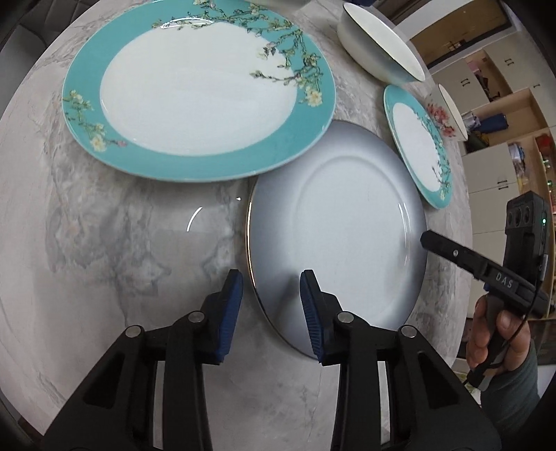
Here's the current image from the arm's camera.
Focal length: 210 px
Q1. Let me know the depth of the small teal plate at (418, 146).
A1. 24.7cm.

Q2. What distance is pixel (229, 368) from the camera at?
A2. 12.0cm.

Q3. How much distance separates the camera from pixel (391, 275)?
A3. 17.6cm.

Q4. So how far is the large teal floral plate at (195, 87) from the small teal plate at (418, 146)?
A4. 29.7cm.

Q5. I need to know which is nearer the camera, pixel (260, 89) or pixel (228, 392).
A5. Pixel (228, 392).

